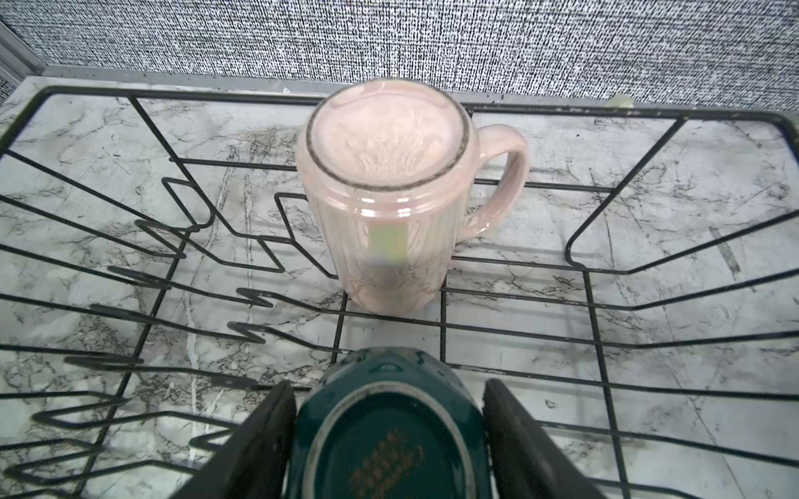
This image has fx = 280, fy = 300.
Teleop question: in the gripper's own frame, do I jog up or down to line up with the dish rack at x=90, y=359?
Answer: down
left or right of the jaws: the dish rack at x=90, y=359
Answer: left
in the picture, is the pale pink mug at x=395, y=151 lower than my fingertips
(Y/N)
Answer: N
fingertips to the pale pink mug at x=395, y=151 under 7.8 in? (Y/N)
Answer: Y
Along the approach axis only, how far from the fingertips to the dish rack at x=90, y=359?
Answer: 3.7 in
